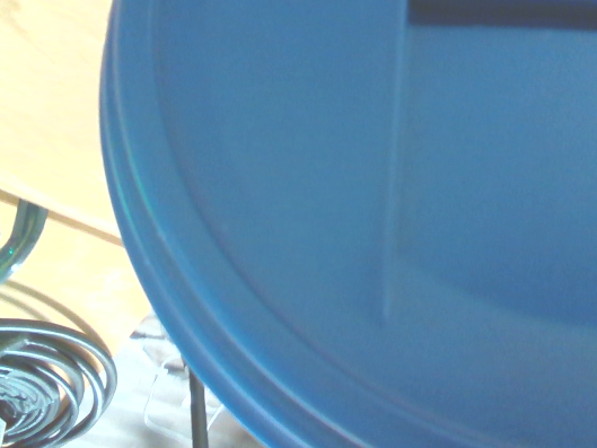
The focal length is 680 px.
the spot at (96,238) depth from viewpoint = 57.6 centimeters
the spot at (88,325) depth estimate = 64.1 centimeters
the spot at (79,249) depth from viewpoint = 58.1 centimeters
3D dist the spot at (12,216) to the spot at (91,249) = 6.6 centimeters
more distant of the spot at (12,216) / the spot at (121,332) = the spot at (121,332)
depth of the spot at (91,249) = 58.3 centimeters
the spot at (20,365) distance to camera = 61.0 centimeters
